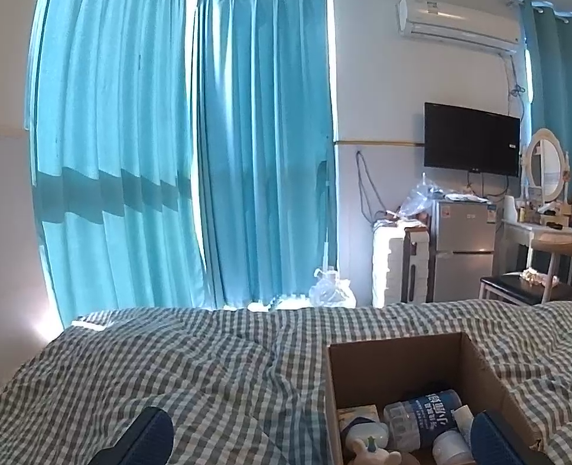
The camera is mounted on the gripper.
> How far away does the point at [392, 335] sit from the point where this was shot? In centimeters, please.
about 64.3 cm
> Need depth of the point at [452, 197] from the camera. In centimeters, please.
about 203.0 cm
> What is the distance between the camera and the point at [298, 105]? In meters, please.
about 2.413 m
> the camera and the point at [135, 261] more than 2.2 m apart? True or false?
false
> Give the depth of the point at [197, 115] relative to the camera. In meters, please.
about 2.338 m
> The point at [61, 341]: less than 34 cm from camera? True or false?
false
